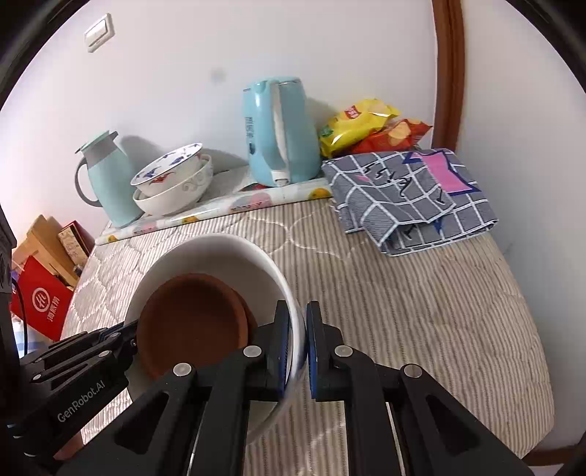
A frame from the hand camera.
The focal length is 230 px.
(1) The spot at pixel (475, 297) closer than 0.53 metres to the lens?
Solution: yes
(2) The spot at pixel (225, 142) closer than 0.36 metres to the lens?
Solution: no
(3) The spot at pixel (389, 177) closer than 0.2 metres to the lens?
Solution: no
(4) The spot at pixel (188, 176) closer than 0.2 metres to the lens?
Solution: no
